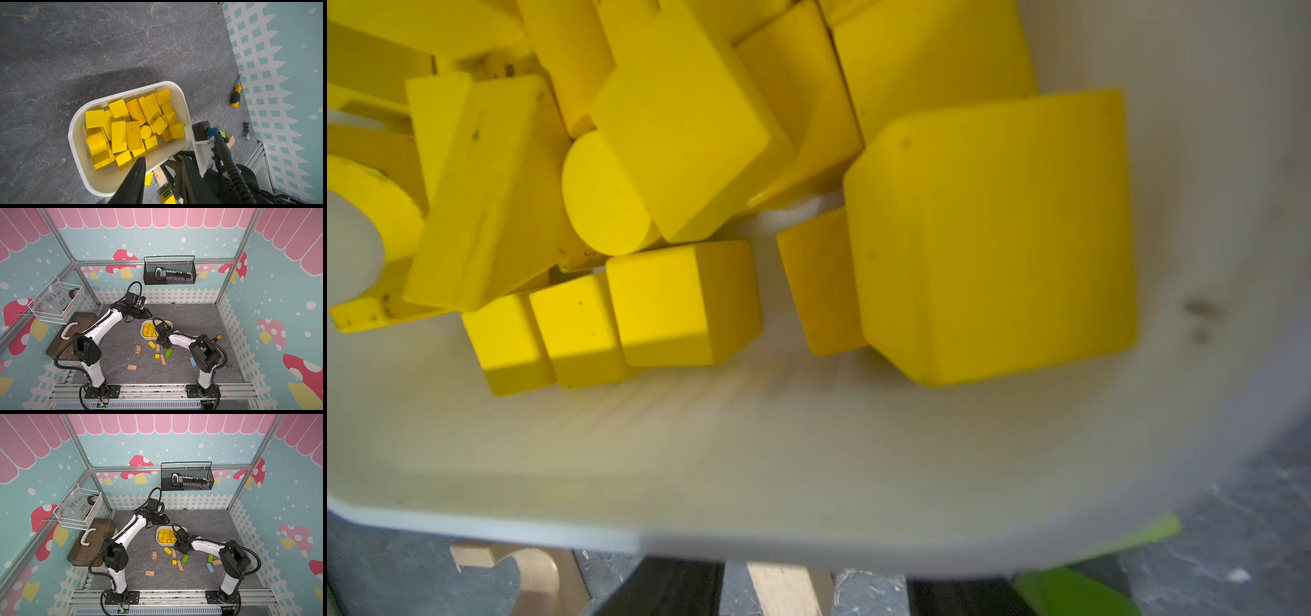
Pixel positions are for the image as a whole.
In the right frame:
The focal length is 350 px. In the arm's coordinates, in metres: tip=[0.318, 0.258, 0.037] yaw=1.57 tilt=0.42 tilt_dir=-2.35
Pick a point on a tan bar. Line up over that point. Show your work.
Tan bar: at (779, 587)
Going straight down, the gripper lands at: (812, 494)
Gap right in the picture ≈ -0.017 m
Gap up in the picture ≈ -0.051 m
Picture right, in the arm's axes = (cos(yaw), sin(yaw)) = (cos(1.57), sin(1.57)) = (0.001, 1.000)
Picture up, in the arm's axes = (-sin(yaw), cos(yaw)) = (-1.000, 0.001)
Move = gap right · picture right + gap up · picture up = -0.017 · (0.001, 1.000) + (-0.051) · (-1.000, 0.001) = (0.051, -0.017) m
Goal = tip + move = (0.318, 0.258) + (0.051, -0.017) = (0.369, 0.241) m
Distance to move = √(0.051² + (-0.017)²) = 0.054 m
Lined up to begin with (within 0.02 m)? 0.054 ≥ 0.02, so no
